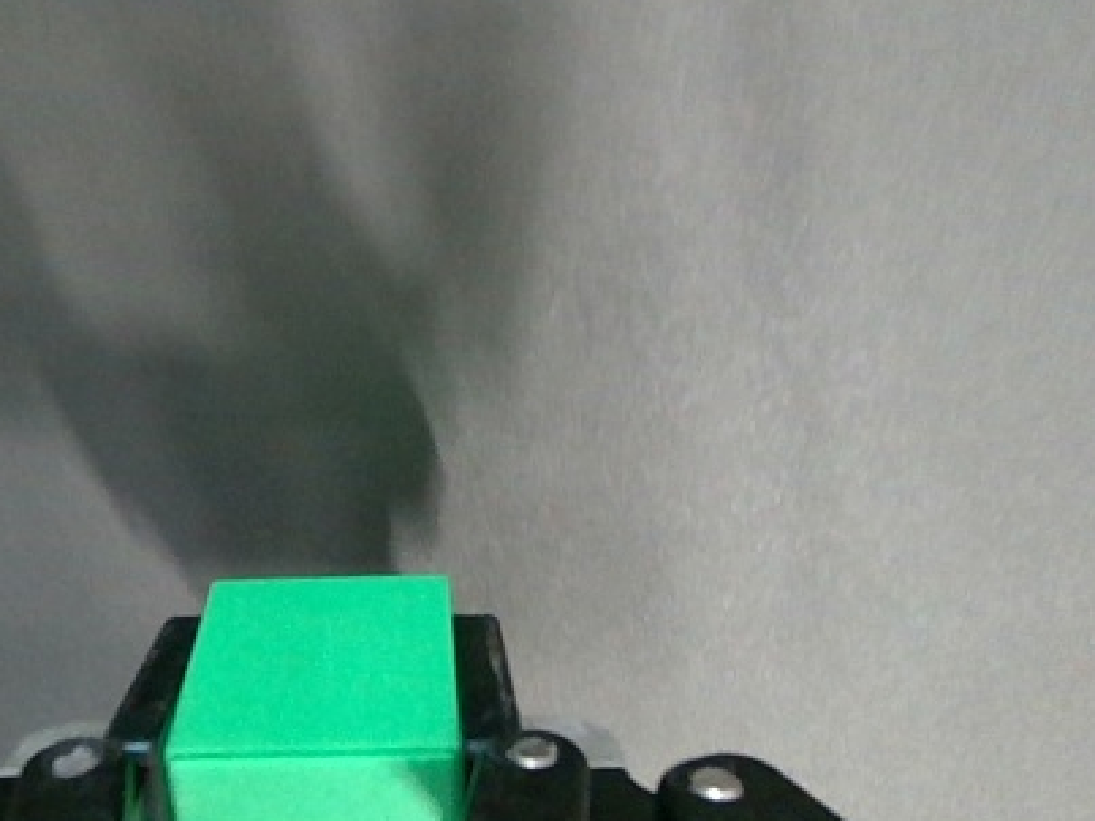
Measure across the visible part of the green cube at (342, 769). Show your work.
Real span: about 3.5 cm
Edges: (161, 775), (466, 765)
Apparent span = sqrt((466 - 161)^2 + (775 - 765)^2) = 305 px
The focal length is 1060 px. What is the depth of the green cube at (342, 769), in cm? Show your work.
Depth = focal length * real span / apparent span = 1060 * 3.5 / 305 = 12.2 cm
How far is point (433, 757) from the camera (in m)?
0.12
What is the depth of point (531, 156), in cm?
14.6
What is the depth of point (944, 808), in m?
0.20
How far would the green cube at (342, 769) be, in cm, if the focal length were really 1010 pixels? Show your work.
Depth = focal length * real span / apparent span = 1010 * 3.5 / 305 = 11.6 cm
